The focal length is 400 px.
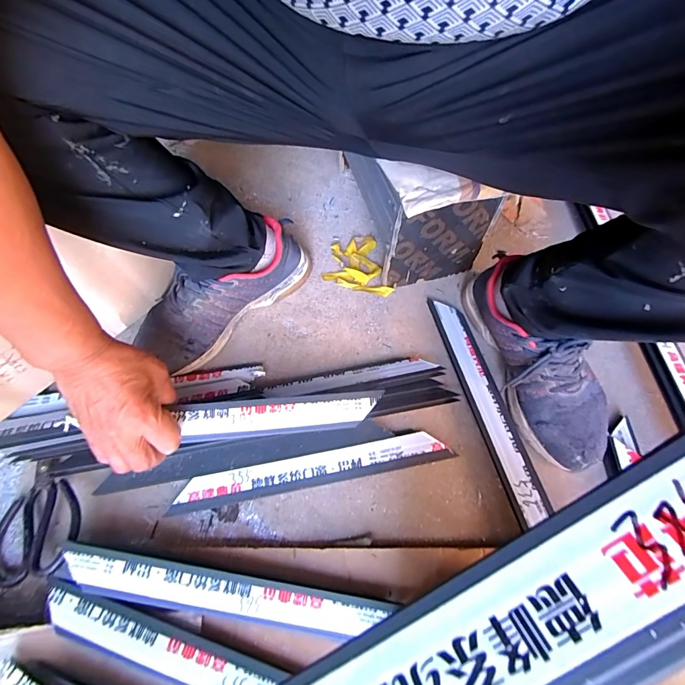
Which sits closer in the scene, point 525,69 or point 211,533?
point 525,69

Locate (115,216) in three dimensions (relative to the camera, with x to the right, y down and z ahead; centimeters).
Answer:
(-21.9, -12.2, 38.2)

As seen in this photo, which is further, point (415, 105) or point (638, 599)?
point (415, 105)

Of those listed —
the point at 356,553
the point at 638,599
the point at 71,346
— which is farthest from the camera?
the point at 356,553

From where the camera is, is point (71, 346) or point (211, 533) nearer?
point (71, 346)

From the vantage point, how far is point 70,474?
0.468 meters

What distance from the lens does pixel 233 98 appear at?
304 mm

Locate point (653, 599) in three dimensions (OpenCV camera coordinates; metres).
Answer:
(0.080, 0.066, 0.102)

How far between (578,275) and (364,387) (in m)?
0.257

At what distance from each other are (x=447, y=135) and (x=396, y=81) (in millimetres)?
56

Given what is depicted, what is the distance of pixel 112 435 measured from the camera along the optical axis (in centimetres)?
37.3

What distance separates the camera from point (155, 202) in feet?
1.274

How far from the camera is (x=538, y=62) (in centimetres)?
24.2

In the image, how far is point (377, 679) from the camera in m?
0.117

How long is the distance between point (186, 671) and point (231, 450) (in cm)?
21.0

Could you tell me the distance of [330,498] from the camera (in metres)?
0.468

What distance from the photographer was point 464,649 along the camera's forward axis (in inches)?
4.43

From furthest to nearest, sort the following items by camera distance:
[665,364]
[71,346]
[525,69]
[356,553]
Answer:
[665,364]
[356,553]
[71,346]
[525,69]

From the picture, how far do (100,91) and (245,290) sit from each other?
10.60 inches

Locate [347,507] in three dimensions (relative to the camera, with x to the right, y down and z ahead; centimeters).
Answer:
(0.6, 19.3, 46.4)

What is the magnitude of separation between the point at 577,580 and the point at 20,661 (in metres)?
0.503

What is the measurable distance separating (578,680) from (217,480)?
0.424 metres

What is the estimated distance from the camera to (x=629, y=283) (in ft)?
1.050
